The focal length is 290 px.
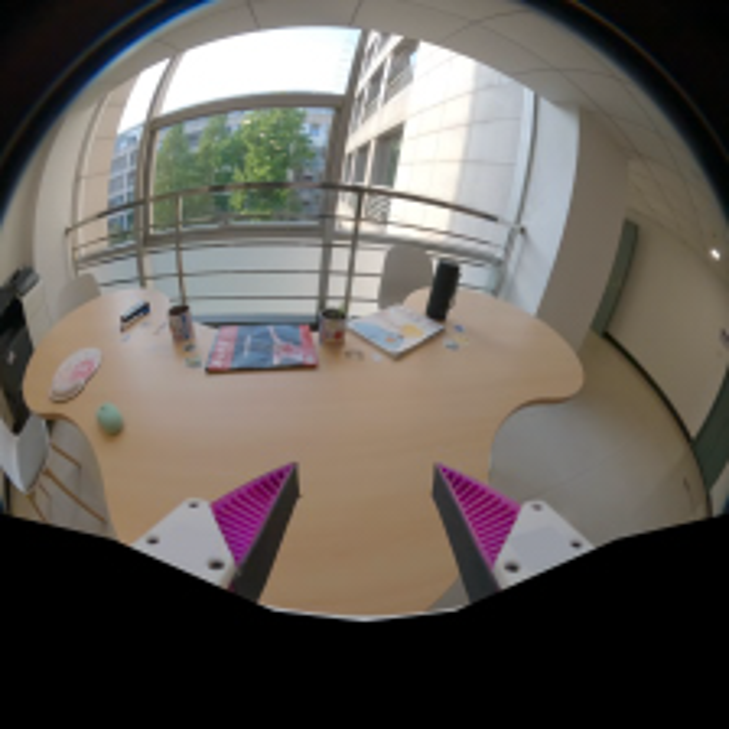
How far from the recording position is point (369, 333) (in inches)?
32.36

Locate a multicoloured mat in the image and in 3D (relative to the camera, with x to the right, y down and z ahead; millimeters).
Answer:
(258,346), at (-275, -44, 703)

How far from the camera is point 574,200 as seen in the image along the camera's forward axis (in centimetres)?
136.1

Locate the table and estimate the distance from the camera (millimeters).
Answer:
[327,424], 539 millimeters

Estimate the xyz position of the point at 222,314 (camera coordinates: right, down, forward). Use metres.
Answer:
(-1.133, -0.394, 2.050)

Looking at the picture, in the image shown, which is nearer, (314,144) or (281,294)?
(314,144)

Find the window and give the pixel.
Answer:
(245,157)

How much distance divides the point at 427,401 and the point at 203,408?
1.605ft

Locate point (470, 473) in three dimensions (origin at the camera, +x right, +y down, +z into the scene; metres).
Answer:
(0.198, 0.207, 0.483)

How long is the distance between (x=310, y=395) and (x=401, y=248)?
1296 millimetres

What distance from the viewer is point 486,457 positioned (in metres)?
0.519

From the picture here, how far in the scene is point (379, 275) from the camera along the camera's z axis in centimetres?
206.0

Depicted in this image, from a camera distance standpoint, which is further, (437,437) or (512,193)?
(512,193)

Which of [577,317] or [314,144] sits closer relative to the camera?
[314,144]

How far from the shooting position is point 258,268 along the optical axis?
1914mm

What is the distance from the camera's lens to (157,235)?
1.570 metres

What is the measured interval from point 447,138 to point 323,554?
8.487 feet

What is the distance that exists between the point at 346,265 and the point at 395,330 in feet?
4.387

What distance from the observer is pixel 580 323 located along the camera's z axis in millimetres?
2086

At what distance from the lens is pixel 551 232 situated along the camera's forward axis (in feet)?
5.391
